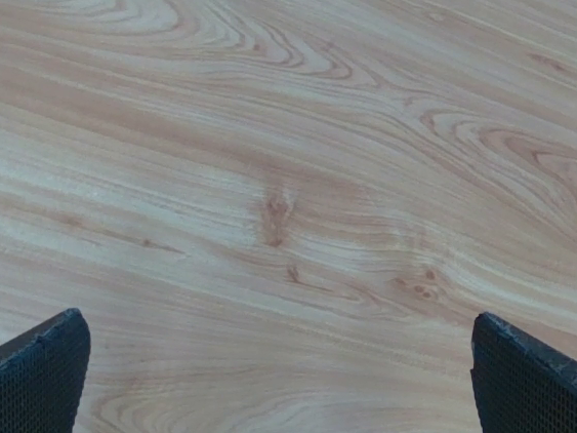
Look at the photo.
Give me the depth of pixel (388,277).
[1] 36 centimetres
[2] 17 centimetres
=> [1] 36 centimetres
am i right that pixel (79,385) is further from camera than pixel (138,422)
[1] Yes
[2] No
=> [2] No
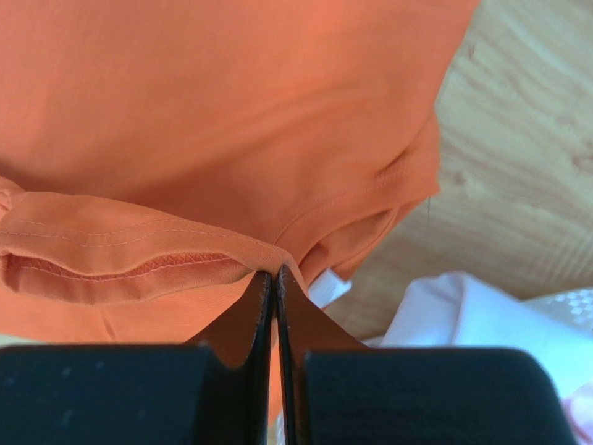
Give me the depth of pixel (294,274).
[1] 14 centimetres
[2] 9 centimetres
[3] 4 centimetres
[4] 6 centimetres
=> [1] 14 centimetres
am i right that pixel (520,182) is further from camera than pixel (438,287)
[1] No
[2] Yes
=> [2] Yes
